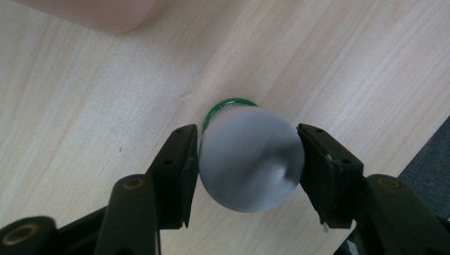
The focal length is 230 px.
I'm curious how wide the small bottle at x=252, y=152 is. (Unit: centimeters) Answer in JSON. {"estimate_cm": 4.1}
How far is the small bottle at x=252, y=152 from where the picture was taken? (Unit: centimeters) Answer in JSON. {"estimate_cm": 8.6}
